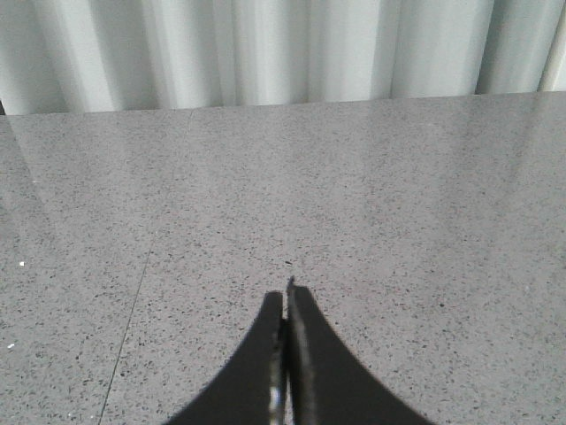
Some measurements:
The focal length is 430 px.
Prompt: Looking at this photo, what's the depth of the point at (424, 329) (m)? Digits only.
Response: 0.317

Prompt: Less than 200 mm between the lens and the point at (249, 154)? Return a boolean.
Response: False

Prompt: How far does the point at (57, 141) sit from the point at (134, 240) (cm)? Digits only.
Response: 26.2

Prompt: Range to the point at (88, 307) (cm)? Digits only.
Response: 34.1

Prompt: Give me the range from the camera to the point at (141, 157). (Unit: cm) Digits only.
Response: 54.2

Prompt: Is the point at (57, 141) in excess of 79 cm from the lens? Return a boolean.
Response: False

